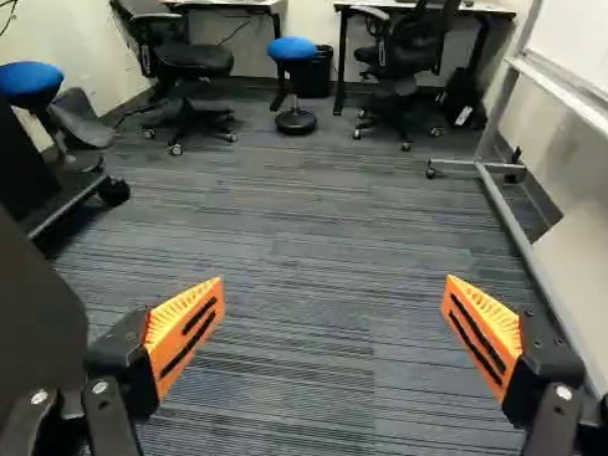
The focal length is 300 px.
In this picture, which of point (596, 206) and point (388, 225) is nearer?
point (596, 206)

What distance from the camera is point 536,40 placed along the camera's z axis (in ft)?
3.74

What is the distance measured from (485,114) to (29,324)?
8.933ft

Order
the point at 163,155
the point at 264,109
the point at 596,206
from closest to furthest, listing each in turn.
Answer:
the point at 596,206
the point at 163,155
the point at 264,109

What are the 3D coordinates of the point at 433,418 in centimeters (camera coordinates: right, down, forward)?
(37.5, 55.0, 84.4)

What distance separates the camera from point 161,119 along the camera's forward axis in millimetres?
2396

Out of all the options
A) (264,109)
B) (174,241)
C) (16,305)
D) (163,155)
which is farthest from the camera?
(264,109)

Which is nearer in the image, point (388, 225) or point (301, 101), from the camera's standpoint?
point (388, 225)

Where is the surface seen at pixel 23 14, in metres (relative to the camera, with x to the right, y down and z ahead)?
(-1.531, -1.168, 1.618)

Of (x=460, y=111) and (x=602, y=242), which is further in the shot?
(x=460, y=111)

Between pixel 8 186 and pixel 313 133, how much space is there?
165.9 cm

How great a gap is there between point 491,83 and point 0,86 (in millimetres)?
2922

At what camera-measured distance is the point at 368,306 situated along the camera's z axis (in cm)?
111.8

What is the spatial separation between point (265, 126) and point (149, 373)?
233.8 centimetres

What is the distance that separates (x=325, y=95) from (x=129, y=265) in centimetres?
219.4

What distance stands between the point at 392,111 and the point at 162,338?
251.8 cm

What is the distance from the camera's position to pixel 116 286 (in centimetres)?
123.0

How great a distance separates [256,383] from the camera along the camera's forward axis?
3.091 feet

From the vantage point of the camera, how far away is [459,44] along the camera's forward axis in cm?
232.3

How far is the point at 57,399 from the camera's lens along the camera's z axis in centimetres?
11.3

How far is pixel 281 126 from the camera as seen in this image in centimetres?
213.2

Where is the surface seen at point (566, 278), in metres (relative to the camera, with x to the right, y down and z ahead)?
(0.975, 0.189, 1.026)

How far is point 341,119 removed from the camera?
7.727ft
